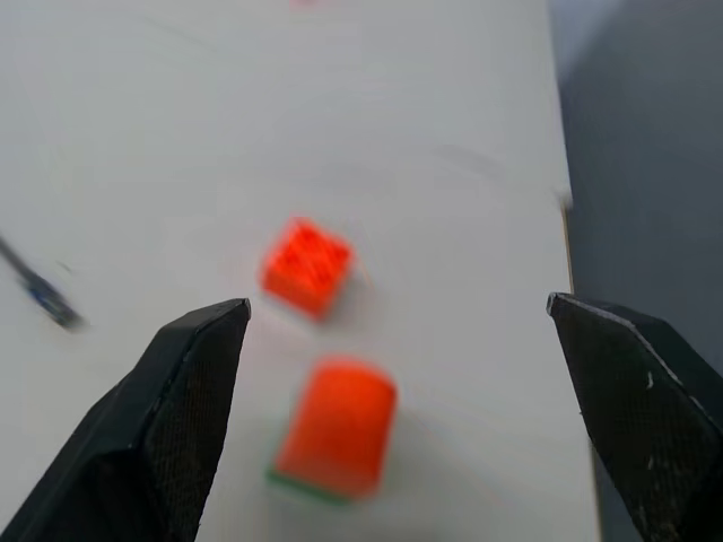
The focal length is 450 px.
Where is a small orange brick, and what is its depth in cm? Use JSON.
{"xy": [305, 271], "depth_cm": 18.8}
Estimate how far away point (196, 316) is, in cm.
8.4
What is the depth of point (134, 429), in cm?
5.8
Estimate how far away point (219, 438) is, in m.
0.082
